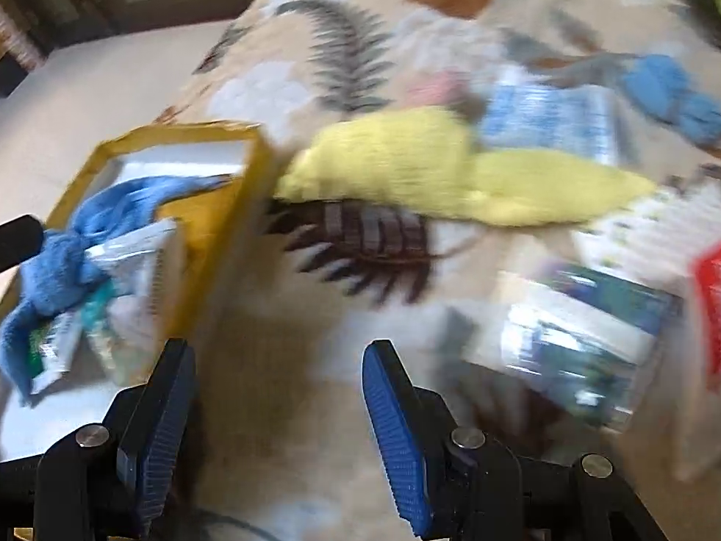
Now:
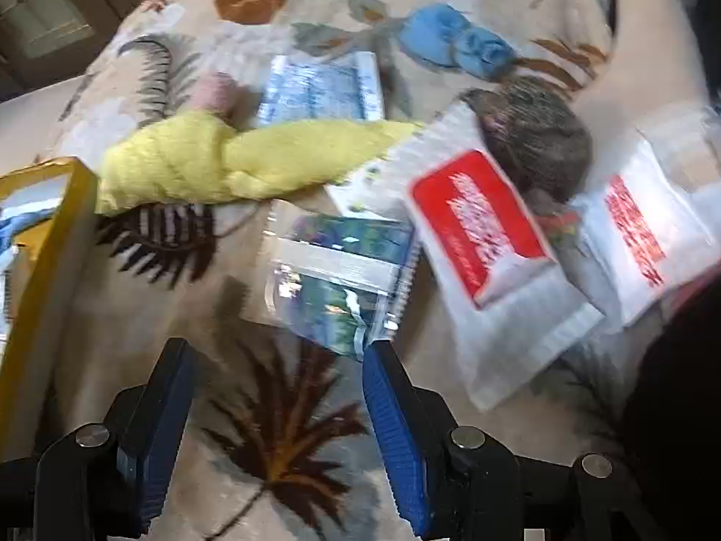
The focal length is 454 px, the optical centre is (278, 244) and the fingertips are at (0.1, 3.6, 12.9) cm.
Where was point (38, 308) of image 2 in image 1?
[200, 297]
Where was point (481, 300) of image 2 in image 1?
[712, 383]
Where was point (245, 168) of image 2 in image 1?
[491, 190]
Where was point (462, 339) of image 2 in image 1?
[689, 417]
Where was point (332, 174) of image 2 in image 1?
[579, 218]
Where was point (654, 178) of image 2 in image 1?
out of view
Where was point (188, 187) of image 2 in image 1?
[420, 195]
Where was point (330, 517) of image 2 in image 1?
out of view
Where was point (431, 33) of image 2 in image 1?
[658, 85]
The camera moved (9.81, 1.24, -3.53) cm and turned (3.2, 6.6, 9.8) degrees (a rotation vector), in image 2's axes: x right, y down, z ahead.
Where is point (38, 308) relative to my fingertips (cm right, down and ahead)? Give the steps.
Same point in image 1: (200, 297)
Lens distortion: too large to triangulate
Estimated depth ≈ 27.2 cm
Right of the camera ≈ -16.1 cm
Down from the camera ≈ 4.3 cm
From the fingertips = (right, down, depth) - fingertips = (-16.1, 4.3, 27.2) - (0.1, 3.6, 12.9) = (-16.2, 0.7, 14.3) cm
Between the fingers? no
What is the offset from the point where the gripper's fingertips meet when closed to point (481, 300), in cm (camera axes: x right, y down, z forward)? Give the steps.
Same point in image 1: (712, 383)
Lens distortion: too large to triangulate
Estimated depth ≈ 17.1 cm
Right of the camera ≈ 8.3 cm
Down from the camera ≈ 2.3 cm
From the fingertips = (right, down, depth) - fingertips = (8.3, 2.3, 17.1) - (0.1, 3.6, 12.9) = (8.2, -1.3, 4.2) cm
Between the fingers? no
